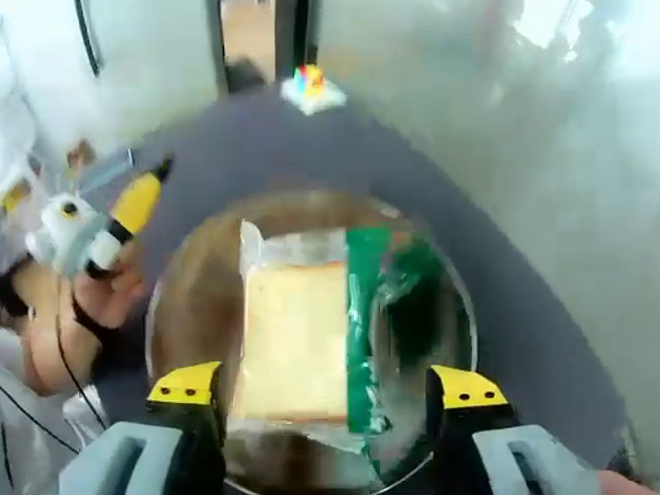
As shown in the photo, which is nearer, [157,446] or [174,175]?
[157,446]

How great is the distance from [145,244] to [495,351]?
548mm

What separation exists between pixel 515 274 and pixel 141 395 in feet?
1.940

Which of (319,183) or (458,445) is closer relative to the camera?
(458,445)

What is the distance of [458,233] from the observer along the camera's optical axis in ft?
1.381

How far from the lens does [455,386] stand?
82 mm

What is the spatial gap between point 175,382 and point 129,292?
0.694 feet

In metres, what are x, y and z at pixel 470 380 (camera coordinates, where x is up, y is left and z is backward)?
(-0.050, -0.053, -0.085)

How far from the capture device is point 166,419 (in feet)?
0.192

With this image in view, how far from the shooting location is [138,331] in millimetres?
289

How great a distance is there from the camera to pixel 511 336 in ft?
1.102

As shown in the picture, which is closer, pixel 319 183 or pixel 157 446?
pixel 157 446

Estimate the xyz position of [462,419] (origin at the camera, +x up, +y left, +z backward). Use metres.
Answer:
(-0.052, -0.041, -0.064)

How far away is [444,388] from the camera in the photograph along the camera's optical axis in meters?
0.083

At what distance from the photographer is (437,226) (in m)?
0.425

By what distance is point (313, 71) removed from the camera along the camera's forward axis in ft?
1.959

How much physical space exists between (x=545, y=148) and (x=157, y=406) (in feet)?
1.512
